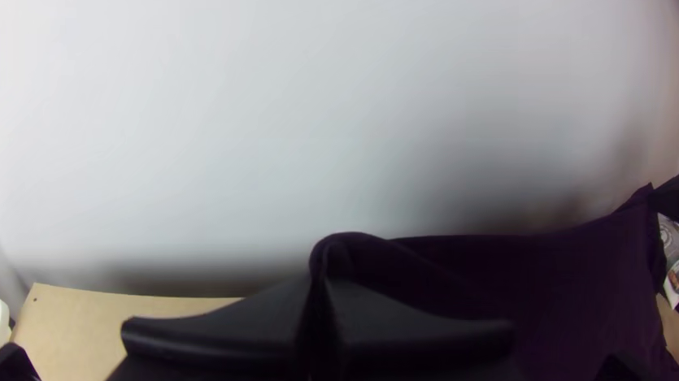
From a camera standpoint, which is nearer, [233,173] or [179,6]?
[179,6]

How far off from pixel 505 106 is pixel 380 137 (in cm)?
17.7

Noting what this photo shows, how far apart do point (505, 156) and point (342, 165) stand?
23.5cm

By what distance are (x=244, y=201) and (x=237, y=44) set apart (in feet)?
0.576

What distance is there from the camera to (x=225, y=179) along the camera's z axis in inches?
11.62

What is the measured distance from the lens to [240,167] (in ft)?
0.953

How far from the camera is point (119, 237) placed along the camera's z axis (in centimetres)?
30.4

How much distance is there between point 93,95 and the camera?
20.7 cm

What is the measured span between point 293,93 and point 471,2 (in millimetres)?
222

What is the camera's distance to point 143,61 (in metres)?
0.208

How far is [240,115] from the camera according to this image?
261 mm

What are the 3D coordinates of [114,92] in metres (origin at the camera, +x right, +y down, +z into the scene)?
(-0.236, -0.111, 0.213)

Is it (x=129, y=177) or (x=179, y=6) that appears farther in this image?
(x=129, y=177)

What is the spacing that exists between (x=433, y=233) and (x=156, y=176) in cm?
37.6

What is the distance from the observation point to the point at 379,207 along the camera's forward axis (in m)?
0.352

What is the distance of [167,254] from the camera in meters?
0.332

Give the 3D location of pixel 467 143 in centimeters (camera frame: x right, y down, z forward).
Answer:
(16.1, -6.0, 32.4)

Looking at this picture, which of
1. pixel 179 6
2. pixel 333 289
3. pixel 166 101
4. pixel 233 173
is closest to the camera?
pixel 333 289

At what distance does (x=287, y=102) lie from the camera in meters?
0.264

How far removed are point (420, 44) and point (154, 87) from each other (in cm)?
27.3

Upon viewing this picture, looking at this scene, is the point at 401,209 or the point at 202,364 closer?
the point at 202,364

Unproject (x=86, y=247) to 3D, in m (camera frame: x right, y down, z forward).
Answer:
(-0.395, 0.084, 0.299)

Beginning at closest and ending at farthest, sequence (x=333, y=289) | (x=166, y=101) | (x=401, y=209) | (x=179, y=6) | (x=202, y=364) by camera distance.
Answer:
(x=202, y=364) < (x=333, y=289) < (x=179, y=6) < (x=166, y=101) < (x=401, y=209)
